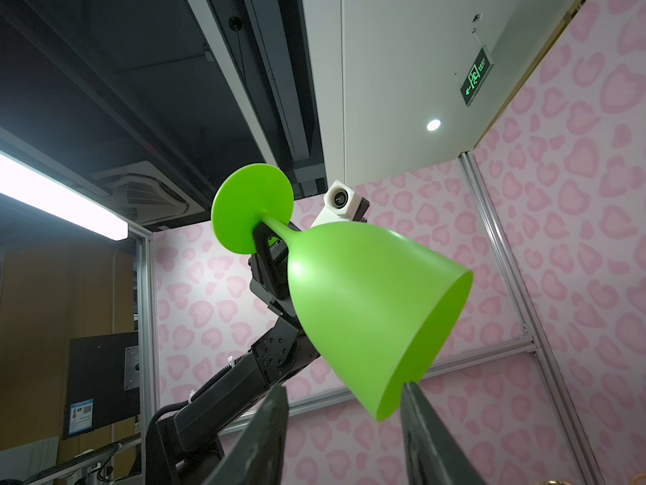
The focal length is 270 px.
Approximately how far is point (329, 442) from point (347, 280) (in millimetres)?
731

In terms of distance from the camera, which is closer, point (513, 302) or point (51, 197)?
point (51, 197)

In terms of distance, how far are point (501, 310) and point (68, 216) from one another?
1.070m

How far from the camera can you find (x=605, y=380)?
0.529m

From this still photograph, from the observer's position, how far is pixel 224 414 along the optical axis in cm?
38.1

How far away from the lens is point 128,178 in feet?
8.079

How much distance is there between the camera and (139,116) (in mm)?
2196

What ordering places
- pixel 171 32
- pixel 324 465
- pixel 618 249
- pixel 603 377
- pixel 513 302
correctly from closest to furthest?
pixel 618 249, pixel 603 377, pixel 324 465, pixel 513 302, pixel 171 32

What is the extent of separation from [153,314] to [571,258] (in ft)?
3.515

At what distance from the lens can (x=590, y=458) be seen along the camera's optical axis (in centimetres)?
59.5

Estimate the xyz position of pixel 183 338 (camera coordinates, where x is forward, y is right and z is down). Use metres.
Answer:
(0.795, -0.390, 0.253)

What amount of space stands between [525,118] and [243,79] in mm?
1652

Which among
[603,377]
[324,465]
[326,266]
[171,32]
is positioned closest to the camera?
[326,266]

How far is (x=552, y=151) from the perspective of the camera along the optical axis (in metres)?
0.565

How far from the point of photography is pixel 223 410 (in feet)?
1.251

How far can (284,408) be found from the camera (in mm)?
85

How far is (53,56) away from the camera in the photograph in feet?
5.109

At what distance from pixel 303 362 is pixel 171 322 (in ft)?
1.961

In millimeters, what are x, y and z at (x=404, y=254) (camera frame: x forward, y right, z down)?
(129, 40, 5)

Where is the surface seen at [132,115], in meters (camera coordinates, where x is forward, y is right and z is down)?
(2.149, -1.416, -0.889)

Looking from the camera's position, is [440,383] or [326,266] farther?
[440,383]

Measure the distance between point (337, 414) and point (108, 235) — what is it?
2.336ft

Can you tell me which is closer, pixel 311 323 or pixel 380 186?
pixel 311 323
